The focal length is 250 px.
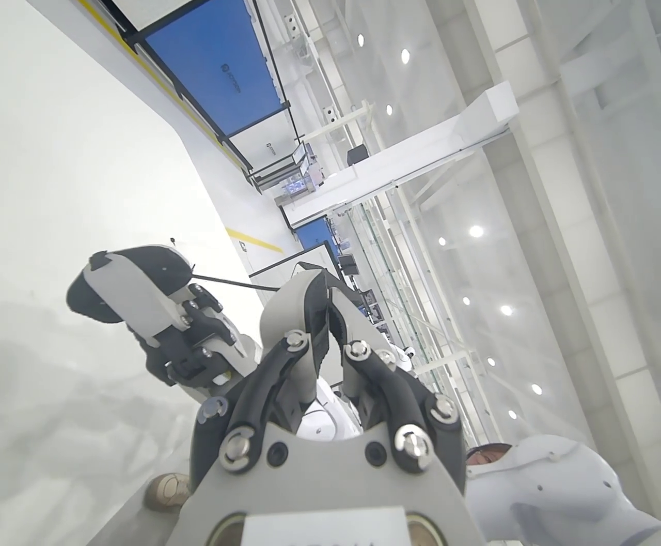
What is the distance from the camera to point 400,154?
2623 millimetres

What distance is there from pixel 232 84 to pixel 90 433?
287.0 cm

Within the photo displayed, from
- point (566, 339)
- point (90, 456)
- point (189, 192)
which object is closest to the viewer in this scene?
point (90, 456)

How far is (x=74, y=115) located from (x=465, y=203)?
3600mm

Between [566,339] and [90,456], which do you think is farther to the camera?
[566,339]

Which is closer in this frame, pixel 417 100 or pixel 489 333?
pixel 417 100

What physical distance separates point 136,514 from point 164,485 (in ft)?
0.092

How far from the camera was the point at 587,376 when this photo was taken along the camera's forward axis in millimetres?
2448

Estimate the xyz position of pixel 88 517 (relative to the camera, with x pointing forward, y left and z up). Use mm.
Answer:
(151, 168, -163)

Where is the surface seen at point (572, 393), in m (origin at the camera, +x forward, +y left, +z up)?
(2.670, -2.952, -1.240)

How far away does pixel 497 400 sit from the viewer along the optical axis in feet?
13.219

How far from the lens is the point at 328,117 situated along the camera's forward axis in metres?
3.806

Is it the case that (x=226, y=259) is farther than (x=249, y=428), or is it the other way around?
(x=226, y=259)

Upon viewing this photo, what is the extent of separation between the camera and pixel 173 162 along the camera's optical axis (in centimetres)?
48.5

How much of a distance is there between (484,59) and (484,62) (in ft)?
0.085

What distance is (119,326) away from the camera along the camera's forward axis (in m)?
0.243

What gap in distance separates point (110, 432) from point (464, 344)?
4.876 meters

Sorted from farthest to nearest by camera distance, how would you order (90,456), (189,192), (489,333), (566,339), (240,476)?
(489,333), (566,339), (189,192), (90,456), (240,476)

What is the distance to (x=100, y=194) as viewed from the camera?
0.943ft

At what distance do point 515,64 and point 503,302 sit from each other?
2532 millimetres

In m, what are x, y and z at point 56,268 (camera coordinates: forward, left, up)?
(0.207, 0.244, 0.018)

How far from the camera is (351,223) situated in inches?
184.65

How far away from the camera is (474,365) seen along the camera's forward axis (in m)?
4.115
